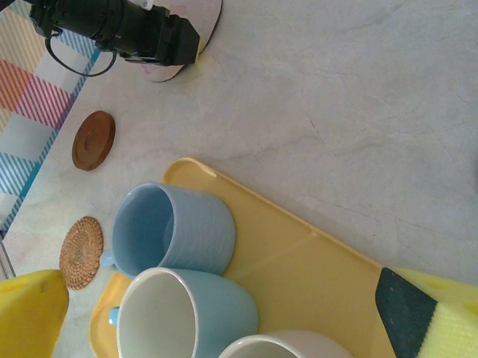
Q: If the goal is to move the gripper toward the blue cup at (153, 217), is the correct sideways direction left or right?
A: Left.
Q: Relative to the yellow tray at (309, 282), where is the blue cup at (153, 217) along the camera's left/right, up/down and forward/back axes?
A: Left by 0.151 meters, then up by 0.043 meters, then forward by 0.083 meters.
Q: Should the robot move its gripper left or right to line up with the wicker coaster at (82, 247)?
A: Left.
